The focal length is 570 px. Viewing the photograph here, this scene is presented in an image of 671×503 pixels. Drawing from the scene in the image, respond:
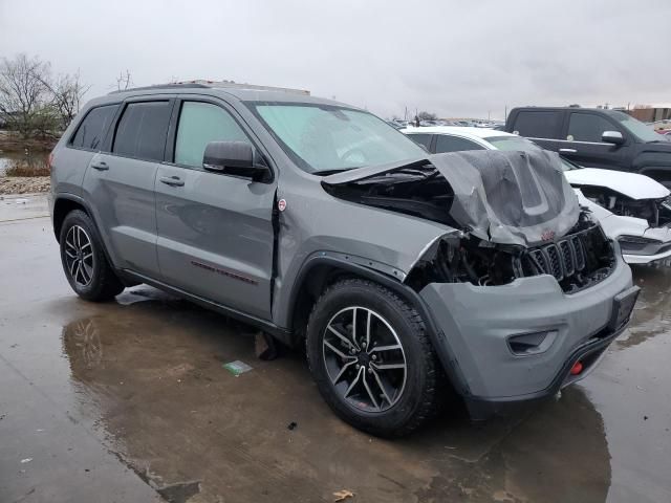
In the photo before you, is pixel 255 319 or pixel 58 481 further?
pixel 255 319

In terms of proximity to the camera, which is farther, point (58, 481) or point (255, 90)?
point (255, 90)

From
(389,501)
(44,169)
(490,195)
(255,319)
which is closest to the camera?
(389,501)

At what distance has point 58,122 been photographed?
3547cm

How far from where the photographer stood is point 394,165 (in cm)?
321

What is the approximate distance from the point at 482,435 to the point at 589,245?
1.40m

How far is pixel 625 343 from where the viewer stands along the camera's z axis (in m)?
4.54

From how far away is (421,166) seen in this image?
10.7 feet

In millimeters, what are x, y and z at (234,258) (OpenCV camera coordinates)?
(-636, 43, 3590)

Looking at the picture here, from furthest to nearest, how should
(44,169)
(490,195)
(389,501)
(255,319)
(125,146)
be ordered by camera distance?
(44,169), (125,146), (255,319), (490,195), (389,501)

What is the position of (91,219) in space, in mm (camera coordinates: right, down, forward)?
(-2036, -267, 4770)

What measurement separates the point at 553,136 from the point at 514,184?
265 inches

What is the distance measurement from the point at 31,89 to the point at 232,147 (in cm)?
4474

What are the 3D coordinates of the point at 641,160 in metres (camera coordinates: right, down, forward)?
(4.56, -1.35, 8.52)

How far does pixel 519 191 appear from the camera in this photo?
10.5 feet

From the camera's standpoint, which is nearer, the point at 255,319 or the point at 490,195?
the point at 490,195

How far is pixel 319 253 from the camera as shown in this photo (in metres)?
3.08

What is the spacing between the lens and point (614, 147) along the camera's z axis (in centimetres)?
869

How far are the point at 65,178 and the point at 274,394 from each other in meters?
2.86

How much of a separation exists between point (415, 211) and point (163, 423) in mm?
1787

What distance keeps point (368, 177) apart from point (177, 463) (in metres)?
1.75

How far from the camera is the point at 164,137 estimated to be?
4156 millimetres

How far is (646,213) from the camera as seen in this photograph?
650 centimetres
